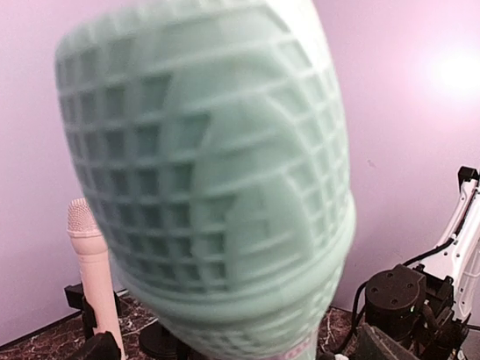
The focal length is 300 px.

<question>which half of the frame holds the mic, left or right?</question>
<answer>Left.</answer>
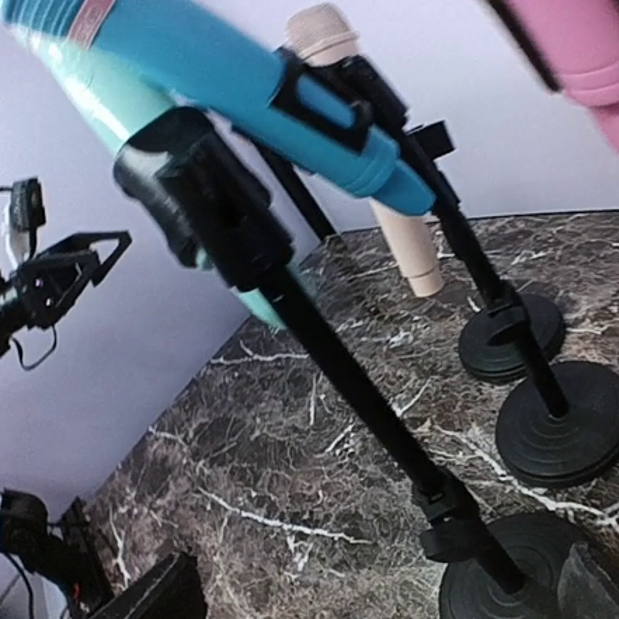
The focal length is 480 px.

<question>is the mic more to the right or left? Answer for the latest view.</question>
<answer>Left.</answer>
